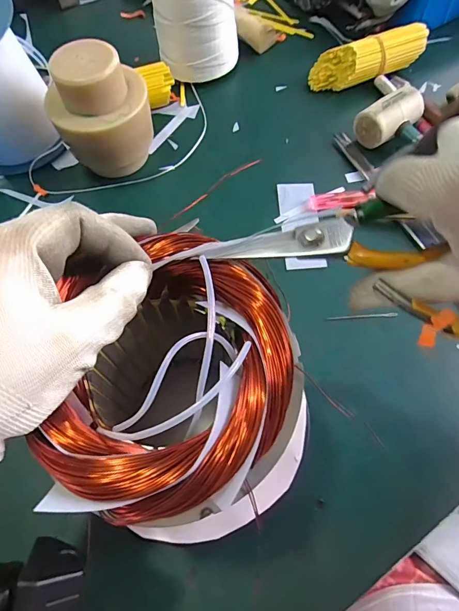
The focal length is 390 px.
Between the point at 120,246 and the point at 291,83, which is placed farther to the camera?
the point at 291,83

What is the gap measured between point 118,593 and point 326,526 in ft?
0.570

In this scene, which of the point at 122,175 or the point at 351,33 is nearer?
the point at 122,175

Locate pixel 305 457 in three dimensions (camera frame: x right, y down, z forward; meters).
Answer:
(0.065, 0.131, 0.335)

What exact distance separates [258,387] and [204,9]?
50.7 cm

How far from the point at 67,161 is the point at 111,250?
0.388 metres

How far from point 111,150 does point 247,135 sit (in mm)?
187

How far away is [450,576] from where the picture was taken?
40.2 cm

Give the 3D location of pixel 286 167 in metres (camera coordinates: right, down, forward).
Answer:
(0.072, -0.174, 0.492)

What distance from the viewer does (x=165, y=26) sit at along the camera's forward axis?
514 mm

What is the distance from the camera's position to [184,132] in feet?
1.734

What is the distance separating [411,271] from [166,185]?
37.2 centimetres

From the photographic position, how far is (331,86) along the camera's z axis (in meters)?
0.548

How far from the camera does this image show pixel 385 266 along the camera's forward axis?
0.188 metres

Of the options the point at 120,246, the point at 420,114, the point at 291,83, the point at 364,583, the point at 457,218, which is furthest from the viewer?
the point at 291,83

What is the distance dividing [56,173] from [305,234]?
0.434 metres

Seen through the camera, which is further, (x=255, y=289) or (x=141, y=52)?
(x=141, y=52)

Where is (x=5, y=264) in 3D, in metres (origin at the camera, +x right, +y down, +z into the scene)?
(-0.089, -0.016, 0.155)

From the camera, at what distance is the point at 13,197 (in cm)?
48.3

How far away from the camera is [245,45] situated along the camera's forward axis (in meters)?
0.595

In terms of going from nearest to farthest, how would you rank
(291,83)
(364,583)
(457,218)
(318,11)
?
1. (457,218)
2. (364,583)
3. (291,83)
4. (318,11)

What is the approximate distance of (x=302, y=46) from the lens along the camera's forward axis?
609mm

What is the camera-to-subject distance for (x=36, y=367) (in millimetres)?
157
